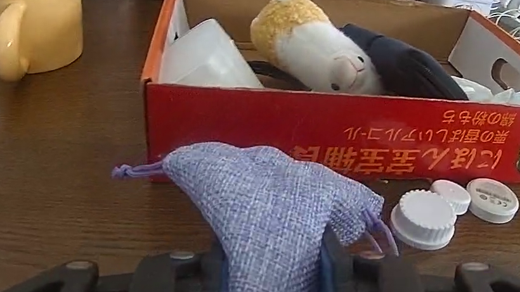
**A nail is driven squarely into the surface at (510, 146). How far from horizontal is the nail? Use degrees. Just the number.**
2

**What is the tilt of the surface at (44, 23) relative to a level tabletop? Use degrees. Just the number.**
88

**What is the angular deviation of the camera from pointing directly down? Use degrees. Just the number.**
56

